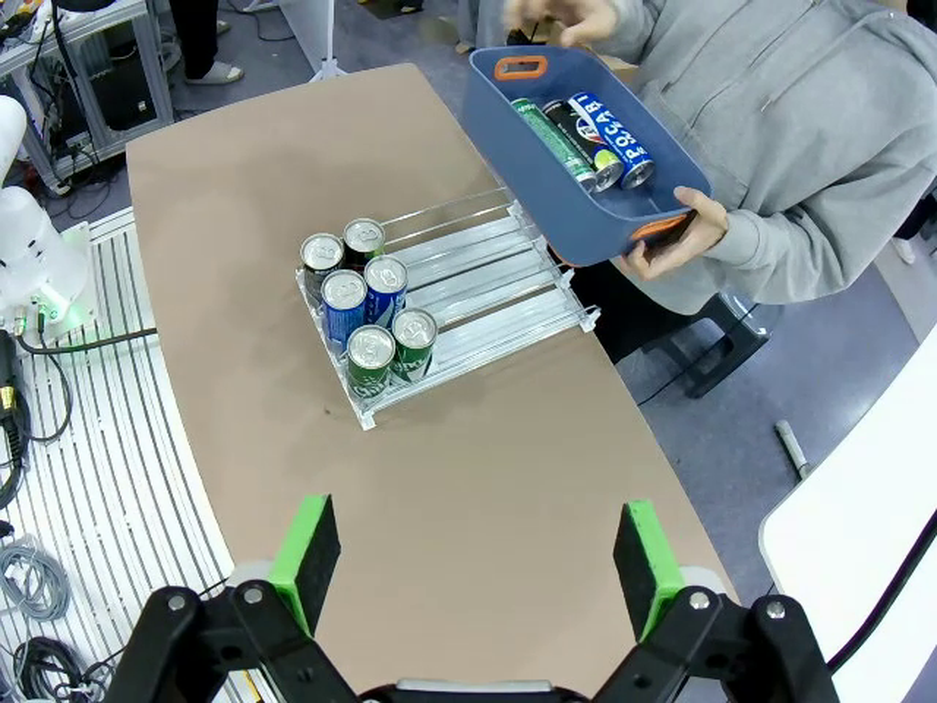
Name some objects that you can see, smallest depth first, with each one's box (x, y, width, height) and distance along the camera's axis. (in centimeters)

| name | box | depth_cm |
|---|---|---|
| green soda can | [511, 98, 86, 94] | 53.6 |
| green soda can | [347, 325, 48, 75] | 55.9 |
| blue soda can | [568, 92, 86, 97] | 56.4 |
| green soda can | [391, 309, 47, 73] | 57.9 |
| blue soda can | [322, 269, 44, 84] | 57.9 |
| blue soda can | [365, 255, 42, 75] | 59.6 |
| black soda can | [300, 233, 44, 70] | 61.1 |
| white table | [0, 208, 233, 473] | 68.2 |
| white table | [760, 332, 177, 371] | 74.2 |
| metal can rack | [296, 187, 304, 244] | 78.1 |
| black stool | [643, 291, 129, 107] | 148.4 |

